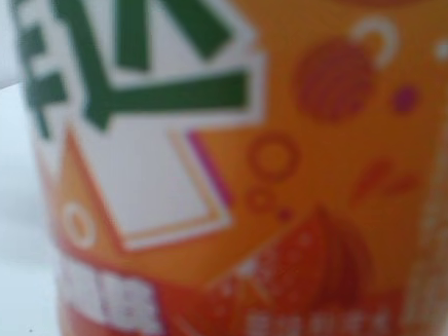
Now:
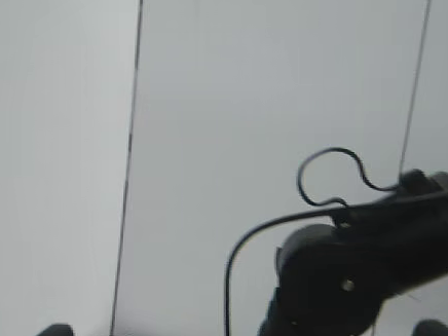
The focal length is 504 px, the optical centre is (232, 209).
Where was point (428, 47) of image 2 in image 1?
out of view
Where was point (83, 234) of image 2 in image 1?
out of view
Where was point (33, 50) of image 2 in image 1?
out of view
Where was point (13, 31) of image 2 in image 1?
out of view
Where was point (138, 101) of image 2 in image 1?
out of view
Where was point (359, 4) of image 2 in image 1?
out of view
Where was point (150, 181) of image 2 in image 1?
out of view
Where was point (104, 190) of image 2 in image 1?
out of view
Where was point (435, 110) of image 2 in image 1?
out of view
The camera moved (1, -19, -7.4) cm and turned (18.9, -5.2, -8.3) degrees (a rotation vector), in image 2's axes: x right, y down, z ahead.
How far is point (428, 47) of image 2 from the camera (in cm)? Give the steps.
Same point in image 1: out of view, so can't triangulate
Depth by eye ≈ 63.0 cm
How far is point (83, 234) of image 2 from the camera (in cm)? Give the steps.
Same point in image 1: out of view, so can't triangulate
Depth by eye ≈ 73.1 cm
